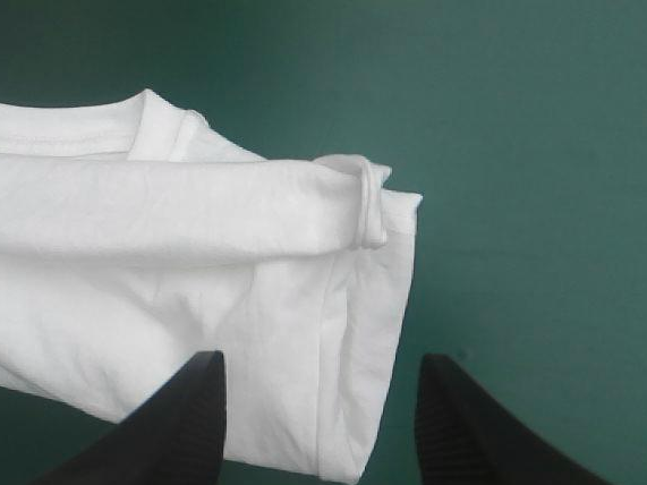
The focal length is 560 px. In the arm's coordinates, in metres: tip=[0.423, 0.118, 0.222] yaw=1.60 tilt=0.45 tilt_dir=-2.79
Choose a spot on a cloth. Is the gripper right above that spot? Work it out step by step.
Cloth: at (120, 272)
Where the gripper would land: (361, 335)
Gap right in the image ≈ -0.113 m
Gap up in the image ≈ 0.027 m
Image right, in the arm's axes = (cos(yaw), sin(yaw)) = (cos(1.60), sin(1.60)) = (-0.029, 1.000)
Image up, in the arm's axes = (-sin(yaw), cos(yaw)) = (-1.000, -0.029)
Move = gap right × image right + gap up × image up = -0.113 × (-0.029, 1.000) + 0.027 × (-1.000, -0.029) = (-0.024, -0.114) m
Goal = tip + move = (0.423, 0.118) + (-0.024, -0.114) = (0.399, 0.004) m
Length of the move = √((-0.024)² + (-0.114)²) = 0.116 m
Lined up (within 0.02 m)? 0.116 ≥ 0.02, so no
